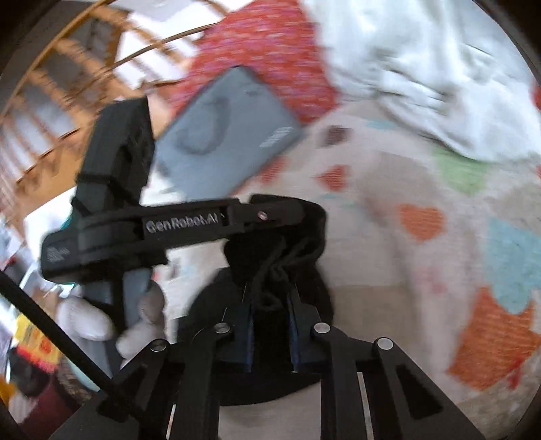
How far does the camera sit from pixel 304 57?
41.0 cm

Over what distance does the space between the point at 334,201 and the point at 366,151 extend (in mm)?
107

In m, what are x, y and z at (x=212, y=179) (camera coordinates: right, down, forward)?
(-0.153, -0.151, 0.555)

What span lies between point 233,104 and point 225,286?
1.457 feet

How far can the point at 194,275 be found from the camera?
1.582ft

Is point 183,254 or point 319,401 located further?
point 183,254

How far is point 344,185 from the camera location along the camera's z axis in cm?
30.0

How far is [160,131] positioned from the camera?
661 mm

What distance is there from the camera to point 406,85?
20.8 centimetres

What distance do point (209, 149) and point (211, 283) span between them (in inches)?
14.42

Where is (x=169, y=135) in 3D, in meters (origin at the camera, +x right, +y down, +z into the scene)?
(-0.283, -0.283, 0.512)

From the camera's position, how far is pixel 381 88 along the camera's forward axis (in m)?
0.279

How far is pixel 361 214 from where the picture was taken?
24.9 centimetres

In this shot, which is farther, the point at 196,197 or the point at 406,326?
the point at 196,197

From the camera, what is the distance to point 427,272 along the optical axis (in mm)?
148

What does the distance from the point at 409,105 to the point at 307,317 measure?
329mm

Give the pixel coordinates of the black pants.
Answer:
(270, 270)

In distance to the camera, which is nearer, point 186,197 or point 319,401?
point 319,401
